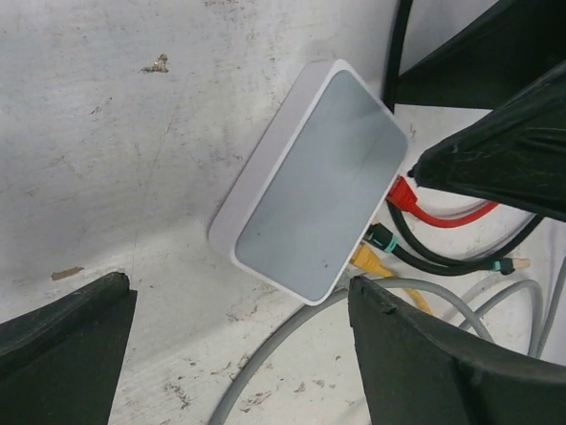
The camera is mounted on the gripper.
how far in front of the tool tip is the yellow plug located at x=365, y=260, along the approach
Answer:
Estimated 69 millimeters.
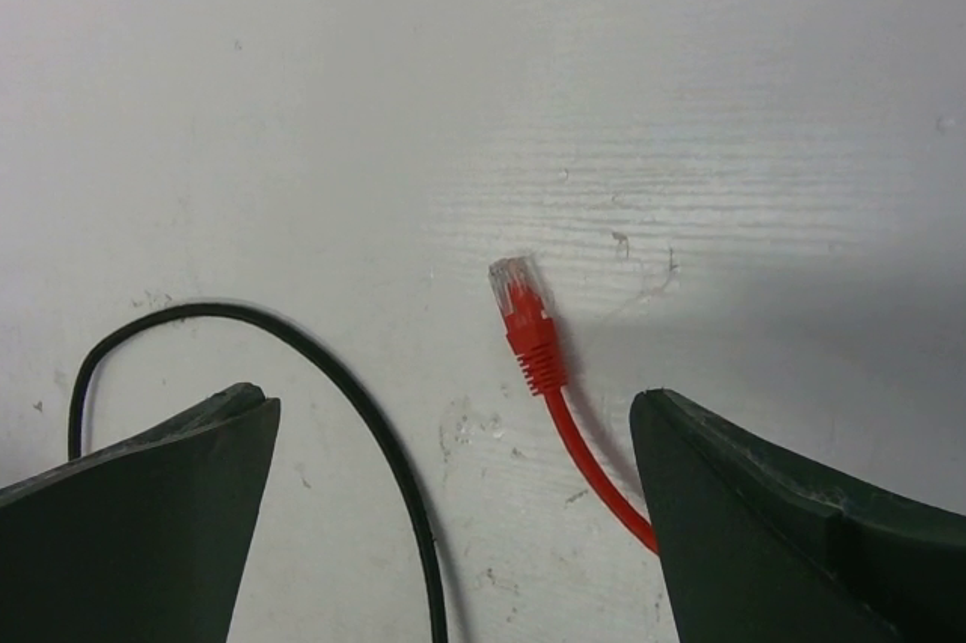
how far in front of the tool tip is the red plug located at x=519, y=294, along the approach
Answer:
Estimated 54 millimeters.
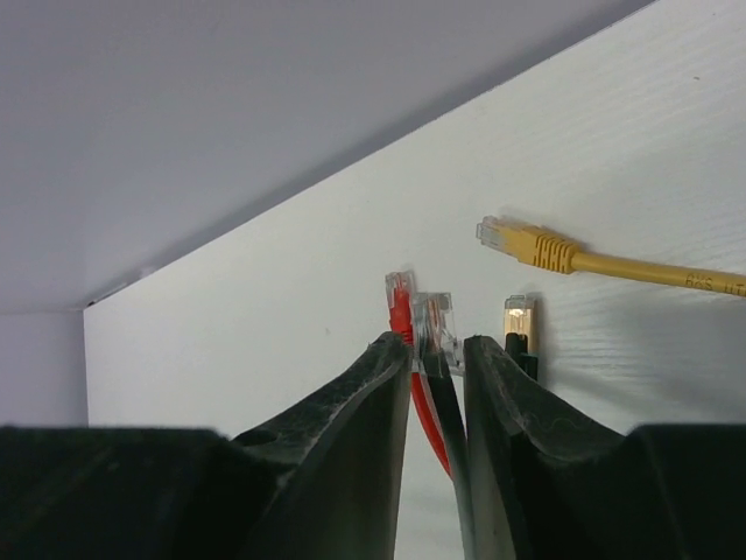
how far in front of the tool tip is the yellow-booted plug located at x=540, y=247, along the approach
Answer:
Estimated 50 millimeters.
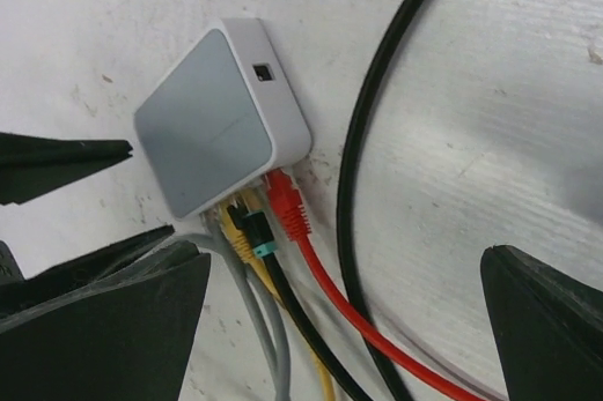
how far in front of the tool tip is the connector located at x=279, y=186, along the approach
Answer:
Estimated 69 millimeters.
